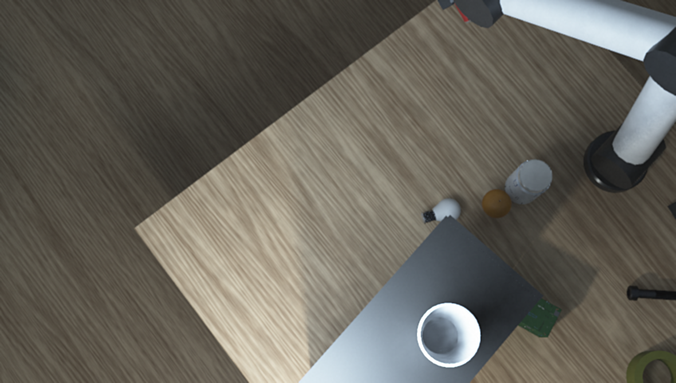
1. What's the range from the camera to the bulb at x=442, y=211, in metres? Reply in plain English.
The bulb at x=442, y=211 sits about 1.68 meters away.
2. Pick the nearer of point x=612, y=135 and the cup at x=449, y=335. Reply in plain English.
That would be the cup at x=449, y=335.
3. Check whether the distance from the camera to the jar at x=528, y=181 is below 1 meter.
no
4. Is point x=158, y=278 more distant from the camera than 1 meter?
yes
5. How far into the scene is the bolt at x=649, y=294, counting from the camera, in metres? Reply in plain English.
Maybe 1.66 meters.
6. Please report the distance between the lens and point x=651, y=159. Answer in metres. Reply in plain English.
I'd estimate 1.62 meters.
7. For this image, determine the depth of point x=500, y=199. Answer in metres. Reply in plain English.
Approximately 1.67 meters.
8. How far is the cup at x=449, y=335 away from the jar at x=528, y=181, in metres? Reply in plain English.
Roughly 0.54 meters in a straight line.
